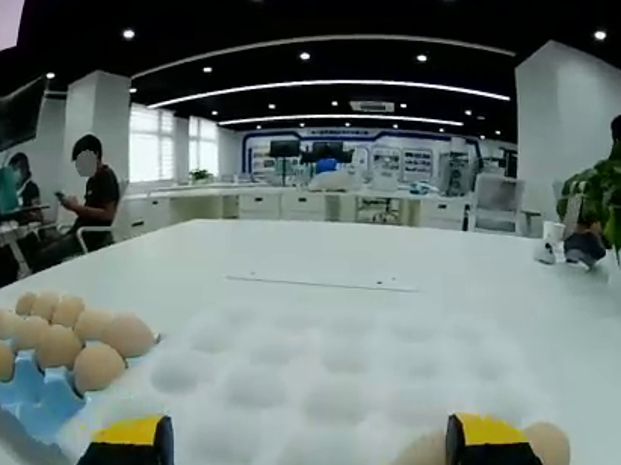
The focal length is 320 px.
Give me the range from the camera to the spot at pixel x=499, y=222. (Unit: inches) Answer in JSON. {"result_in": 100.0}
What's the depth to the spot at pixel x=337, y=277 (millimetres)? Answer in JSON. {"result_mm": 497}
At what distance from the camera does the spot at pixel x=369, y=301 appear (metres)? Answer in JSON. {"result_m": 0.402}
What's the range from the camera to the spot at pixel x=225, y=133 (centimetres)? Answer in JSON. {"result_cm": 609.4}
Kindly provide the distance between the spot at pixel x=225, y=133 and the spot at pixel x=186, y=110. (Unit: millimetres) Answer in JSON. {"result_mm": 1001}
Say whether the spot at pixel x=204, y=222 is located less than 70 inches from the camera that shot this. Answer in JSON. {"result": true}
